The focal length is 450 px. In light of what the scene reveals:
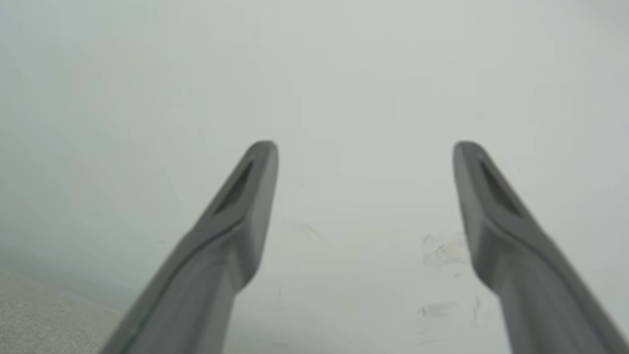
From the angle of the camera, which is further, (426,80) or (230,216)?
(426,80)

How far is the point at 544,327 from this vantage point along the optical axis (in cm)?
6.6

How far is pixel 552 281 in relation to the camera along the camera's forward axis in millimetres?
70

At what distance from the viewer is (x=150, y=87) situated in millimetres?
517

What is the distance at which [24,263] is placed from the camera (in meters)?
0.610

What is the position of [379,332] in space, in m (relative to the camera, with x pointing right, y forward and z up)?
(0.090, 0.631, -0.213)

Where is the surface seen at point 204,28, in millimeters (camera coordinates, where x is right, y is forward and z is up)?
(-122, 488, 165)

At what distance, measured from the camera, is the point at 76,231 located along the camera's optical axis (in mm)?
591

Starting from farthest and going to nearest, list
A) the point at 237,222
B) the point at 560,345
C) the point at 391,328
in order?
the point at 391,328, the point at 237,222, the point at 560,345

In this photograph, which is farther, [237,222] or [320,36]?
[320,36]

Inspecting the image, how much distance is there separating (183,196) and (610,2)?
1.798ft

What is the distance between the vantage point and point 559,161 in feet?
1.711

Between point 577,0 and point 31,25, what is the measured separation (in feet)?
1.992

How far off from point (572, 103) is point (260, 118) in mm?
370

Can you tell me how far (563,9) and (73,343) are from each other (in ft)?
1.872

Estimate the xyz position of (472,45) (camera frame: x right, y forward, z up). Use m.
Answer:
(0.178, 0.475, 0.148)

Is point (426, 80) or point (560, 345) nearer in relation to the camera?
point (560, 345)

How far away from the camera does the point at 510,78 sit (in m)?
0.486

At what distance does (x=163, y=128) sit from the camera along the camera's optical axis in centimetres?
53.6

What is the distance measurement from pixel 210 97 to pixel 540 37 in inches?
15.11

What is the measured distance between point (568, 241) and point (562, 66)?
0.231 metres

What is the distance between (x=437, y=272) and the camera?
0.590 meters

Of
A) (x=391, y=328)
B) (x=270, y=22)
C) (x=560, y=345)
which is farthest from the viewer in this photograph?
(x=391, y=328)
